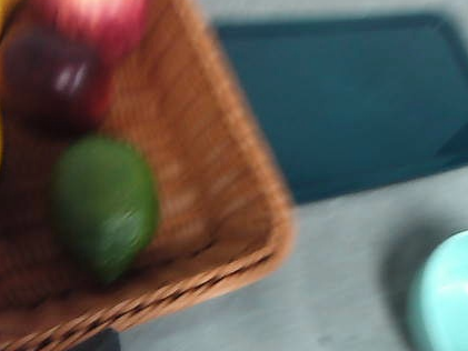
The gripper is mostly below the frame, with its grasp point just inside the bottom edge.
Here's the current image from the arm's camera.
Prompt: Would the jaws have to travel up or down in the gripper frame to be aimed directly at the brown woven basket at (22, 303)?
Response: down

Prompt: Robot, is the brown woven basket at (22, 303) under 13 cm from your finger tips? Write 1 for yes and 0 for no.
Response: 0

